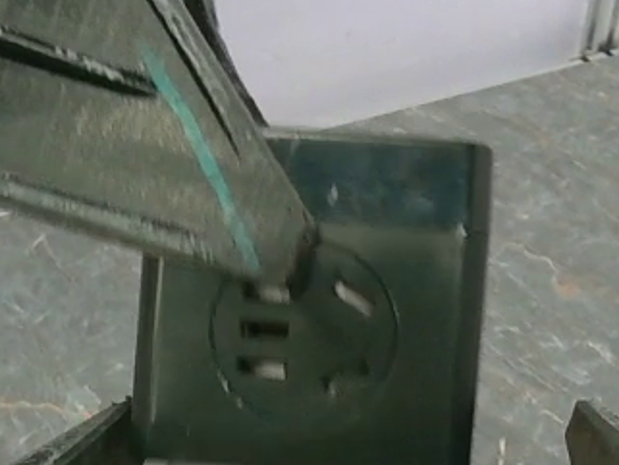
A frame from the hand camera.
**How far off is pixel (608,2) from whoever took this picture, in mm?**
Roughly 782mm.

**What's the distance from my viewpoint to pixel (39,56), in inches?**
Roughly 5in.

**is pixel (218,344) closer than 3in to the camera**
No.

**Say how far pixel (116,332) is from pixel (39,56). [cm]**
roughly 40cm

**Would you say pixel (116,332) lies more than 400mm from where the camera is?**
Yes.

